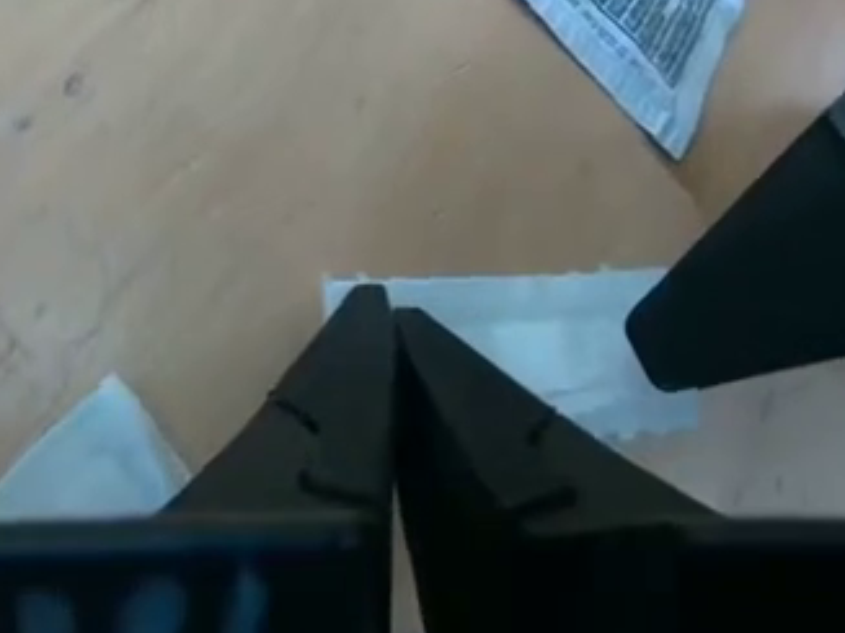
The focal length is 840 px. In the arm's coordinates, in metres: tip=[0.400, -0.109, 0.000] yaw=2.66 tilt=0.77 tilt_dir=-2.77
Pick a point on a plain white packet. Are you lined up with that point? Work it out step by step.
Plain white packet: at (538, 337)
Spot straight below the gripper: (374, 342)
Error right in the image ≈ 0.030 m
Error up in the image ≈ 0.001 m
Image right, in the arm's axes = (cos(yaw), sin(yaw)) = (cos(2.66), sin(2.66)) = (-0.886, 0.463)
Image up, in the arm's axes = (-sin(yaw), cos(yaw)) = (-0.463, -0.886)
Move = error right * image right + error up * image up = 0.030 * (-0.886, 0.463) + 0.001 * (-0.463, -0.886) = (-0.027, 0.013) m
Goal = tip + move = (0.400, -0.109) + (-0.027, 0.013) = (0.373, -0.096) m
Length of the move = sqrt((-0.027)^2 + 0.013^2) = 0.030 m
Lined up (within 0.02 m)? 0.030 >= 0.02, so no
